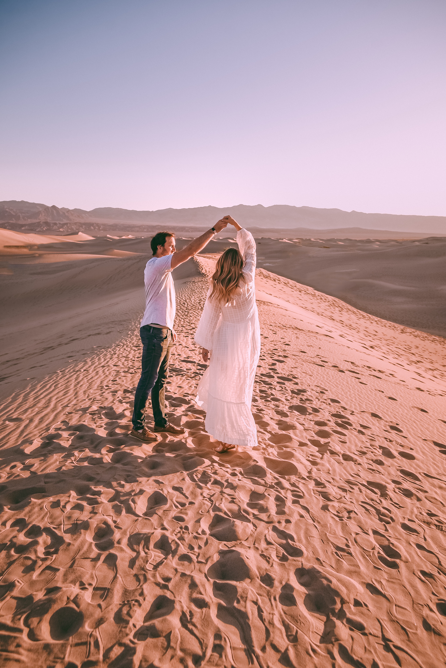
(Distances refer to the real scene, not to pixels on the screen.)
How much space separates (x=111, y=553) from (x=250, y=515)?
1.01m

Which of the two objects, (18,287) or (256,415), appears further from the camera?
(18,287)

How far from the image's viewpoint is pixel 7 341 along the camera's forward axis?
1052 cm

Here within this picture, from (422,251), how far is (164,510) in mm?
31352

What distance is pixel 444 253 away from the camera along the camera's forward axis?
26516 mm

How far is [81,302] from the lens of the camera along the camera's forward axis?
16.8 m

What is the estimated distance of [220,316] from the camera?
10.3ft

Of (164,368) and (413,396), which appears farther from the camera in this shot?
(413,396)

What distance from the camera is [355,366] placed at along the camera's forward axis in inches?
277

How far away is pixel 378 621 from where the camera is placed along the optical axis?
6.37 ft

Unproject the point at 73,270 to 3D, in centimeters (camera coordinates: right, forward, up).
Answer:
(-967, 2245, 407)

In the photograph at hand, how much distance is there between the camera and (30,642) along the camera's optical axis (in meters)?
1.70

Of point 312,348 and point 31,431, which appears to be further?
point 312,348

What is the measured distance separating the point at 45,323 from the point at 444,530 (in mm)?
13110

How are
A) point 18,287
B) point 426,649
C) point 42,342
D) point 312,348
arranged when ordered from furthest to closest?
point 18,287, point 42,342, point 312,348, point 426,649

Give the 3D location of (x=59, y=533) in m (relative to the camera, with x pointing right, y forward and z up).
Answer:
(-1.11, 2.36, -1.35)

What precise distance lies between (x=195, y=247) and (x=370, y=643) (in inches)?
106

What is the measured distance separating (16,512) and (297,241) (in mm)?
58492

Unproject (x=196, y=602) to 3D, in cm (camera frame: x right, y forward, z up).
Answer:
(-15, 197, -152)

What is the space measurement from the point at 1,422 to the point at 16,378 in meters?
2.31

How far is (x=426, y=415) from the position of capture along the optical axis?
5105 mm

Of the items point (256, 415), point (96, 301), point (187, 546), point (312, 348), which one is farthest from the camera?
point (96, 301)

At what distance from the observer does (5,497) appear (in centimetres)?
266
